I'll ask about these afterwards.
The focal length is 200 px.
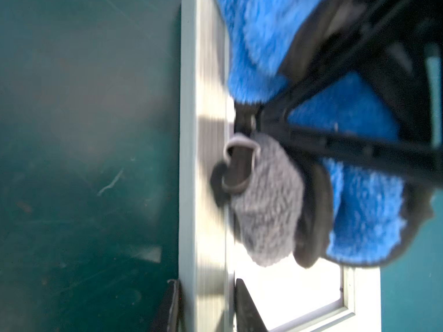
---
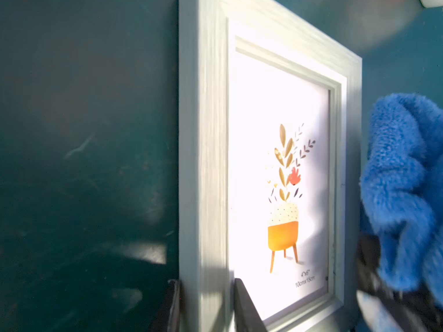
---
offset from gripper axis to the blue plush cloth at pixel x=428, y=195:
right 110mm, up 32mm
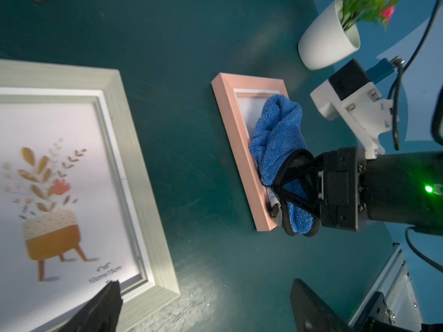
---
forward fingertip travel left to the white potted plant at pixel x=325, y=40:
343mm
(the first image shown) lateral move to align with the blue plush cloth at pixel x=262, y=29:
right 19mm
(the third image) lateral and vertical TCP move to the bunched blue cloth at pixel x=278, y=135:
right 83mm, up 13mm
